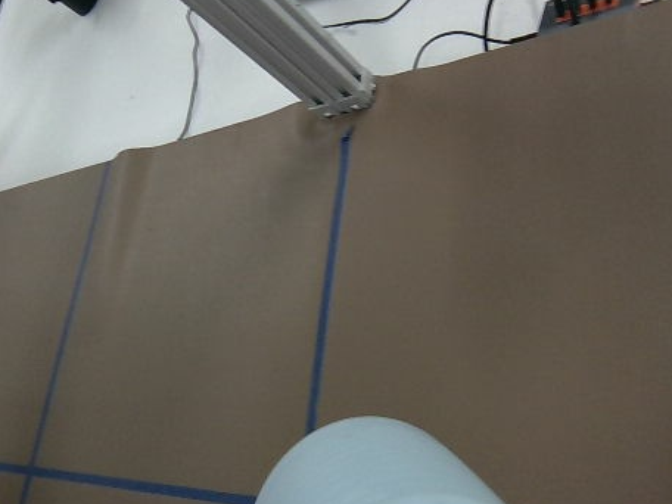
How far is point (484, 239) from me, looking through this camera?
Answer:
About 21.4 inches.
Say the depth of point (56, 187).
Answer:
About 38.5 inches.
So how far away from us is point (579, 212) in this picture?
Answer:
About 19.8 inches.
